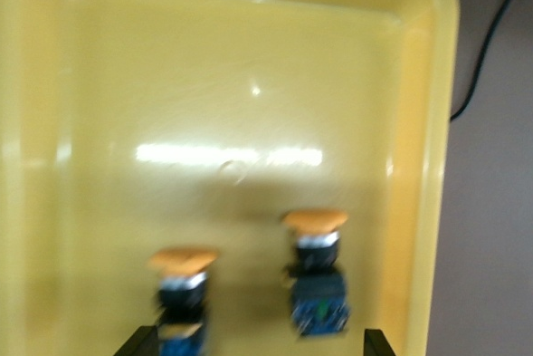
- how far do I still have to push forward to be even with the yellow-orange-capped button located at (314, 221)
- Approximately 58 mm.
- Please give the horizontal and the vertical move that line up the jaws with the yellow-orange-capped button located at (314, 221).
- 28 mm to the right and 46 mm up.
